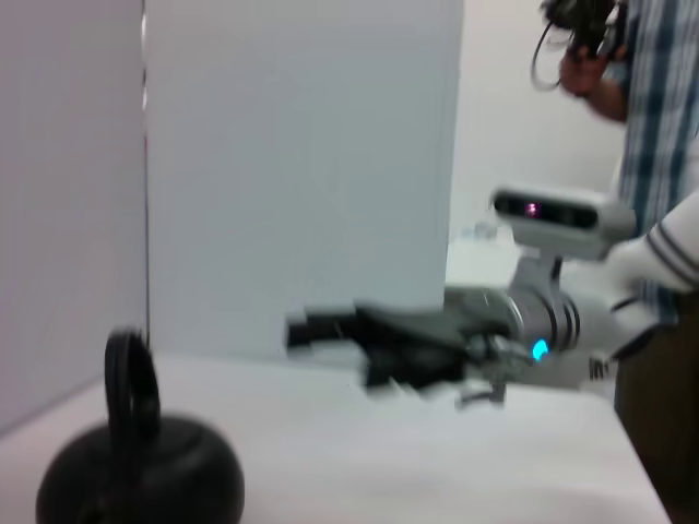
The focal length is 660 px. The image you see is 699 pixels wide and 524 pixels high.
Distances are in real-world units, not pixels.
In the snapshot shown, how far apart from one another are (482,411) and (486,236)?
2.03 m

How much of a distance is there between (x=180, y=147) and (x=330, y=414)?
40.4 centimetres

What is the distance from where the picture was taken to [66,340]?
74.2 centimetres

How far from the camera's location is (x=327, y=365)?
2.834 ft

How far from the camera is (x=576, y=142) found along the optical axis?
256.8 centimetres

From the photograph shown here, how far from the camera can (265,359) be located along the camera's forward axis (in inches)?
34.94

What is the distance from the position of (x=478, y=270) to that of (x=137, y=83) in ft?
4.39

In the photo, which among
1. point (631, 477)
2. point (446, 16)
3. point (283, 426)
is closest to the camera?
point (631, 477)

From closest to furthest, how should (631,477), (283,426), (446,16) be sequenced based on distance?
(631,477) → (283,426) → (446,16)

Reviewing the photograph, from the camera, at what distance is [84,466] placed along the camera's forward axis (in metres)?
0.40

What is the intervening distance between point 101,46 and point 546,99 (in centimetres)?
216.0

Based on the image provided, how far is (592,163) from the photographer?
255.2 centimetres

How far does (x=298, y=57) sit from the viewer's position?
2.682ft

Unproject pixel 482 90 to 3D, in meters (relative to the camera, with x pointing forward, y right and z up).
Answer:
(2.644, 0.553, 0.693)

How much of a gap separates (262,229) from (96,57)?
10.98 inches

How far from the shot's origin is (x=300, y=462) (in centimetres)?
59.4

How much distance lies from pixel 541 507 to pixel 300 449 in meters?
0.21

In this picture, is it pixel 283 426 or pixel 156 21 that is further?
pixel 156 21

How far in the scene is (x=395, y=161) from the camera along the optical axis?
0.82 m

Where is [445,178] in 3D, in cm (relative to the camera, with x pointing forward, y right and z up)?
(81.2, 12.5, 10.6)

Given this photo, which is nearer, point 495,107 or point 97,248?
point 97,248

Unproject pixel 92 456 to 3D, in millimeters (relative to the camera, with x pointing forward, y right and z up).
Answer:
(406, -151, -116)
